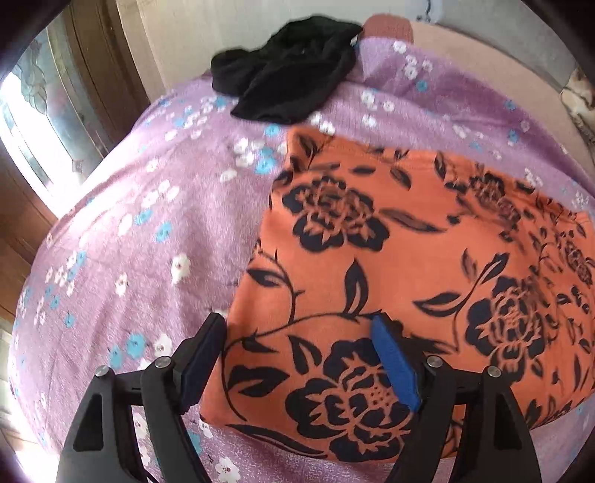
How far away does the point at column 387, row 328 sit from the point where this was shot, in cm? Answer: I'd estimate 9.8 centimetres.
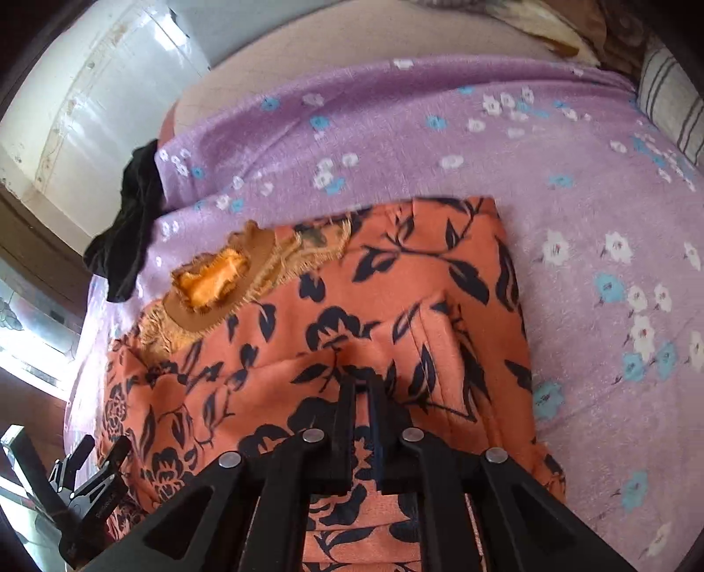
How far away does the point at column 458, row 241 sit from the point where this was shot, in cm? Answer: I'd estimate 14.4 centimetres.
